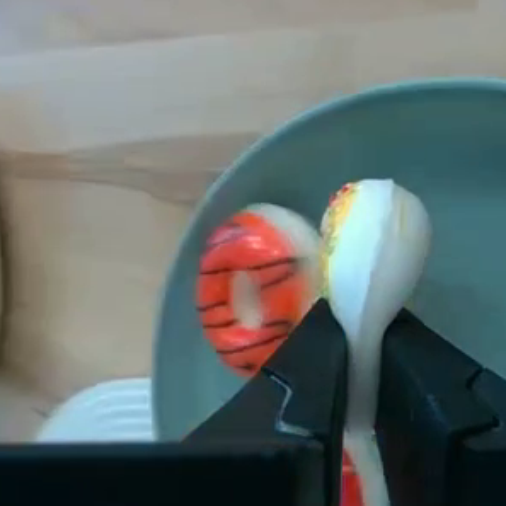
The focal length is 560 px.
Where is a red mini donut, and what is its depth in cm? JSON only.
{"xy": [256, 288], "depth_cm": 14.3}
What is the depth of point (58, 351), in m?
0.259
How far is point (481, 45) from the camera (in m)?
0.129
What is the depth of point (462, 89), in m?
0.118
